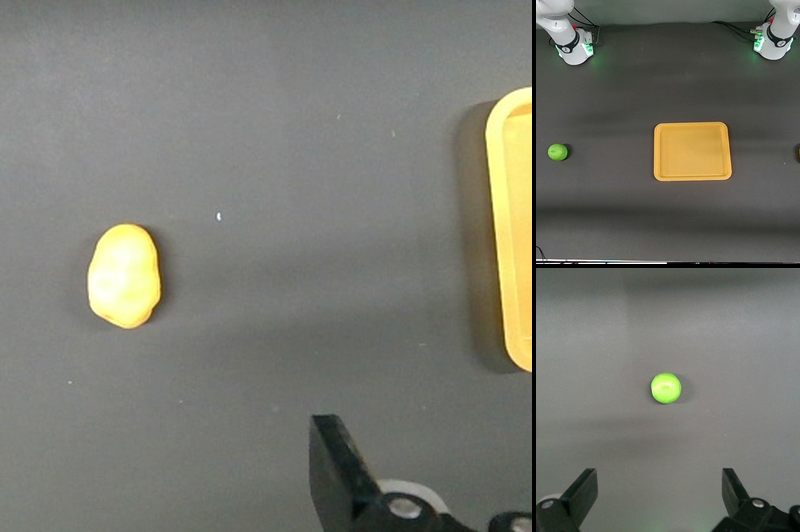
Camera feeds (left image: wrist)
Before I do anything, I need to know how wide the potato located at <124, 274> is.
Approximately 67 mm.
